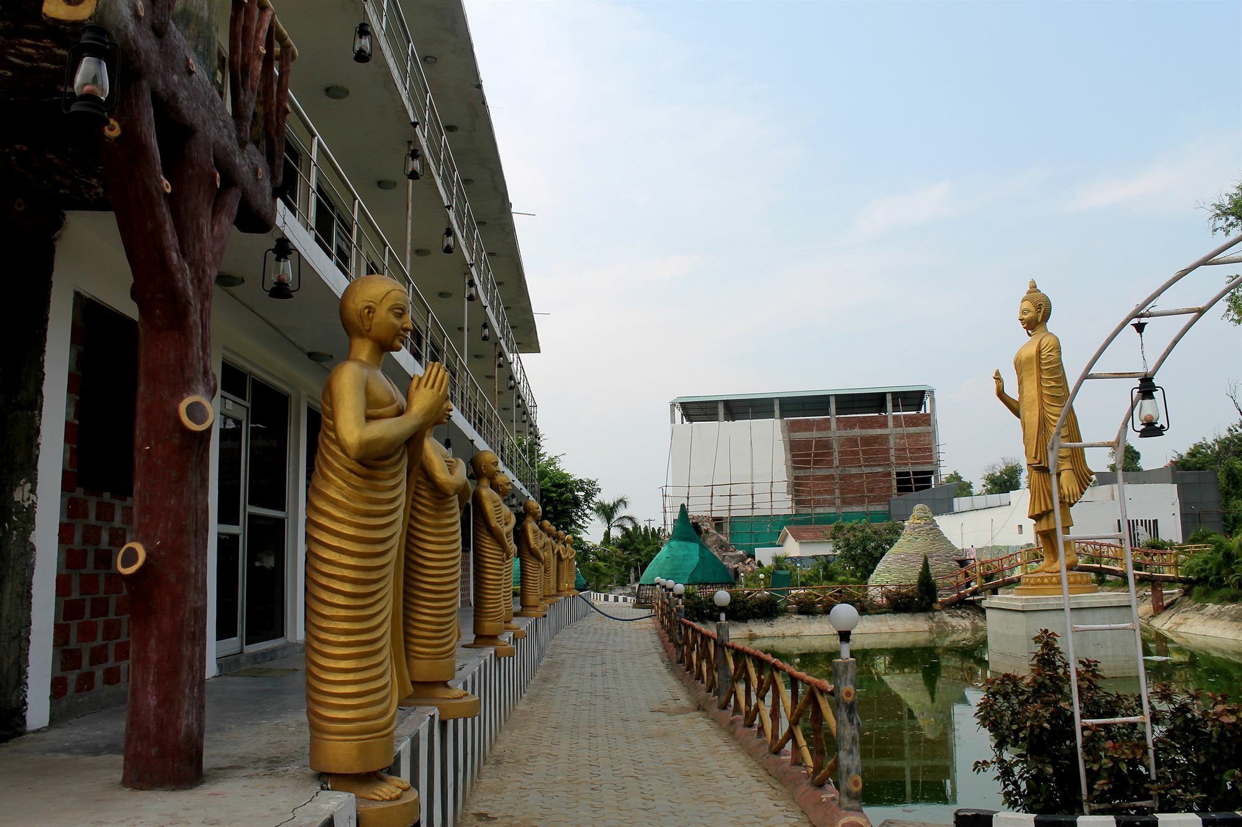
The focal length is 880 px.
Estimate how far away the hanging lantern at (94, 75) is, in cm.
291.0
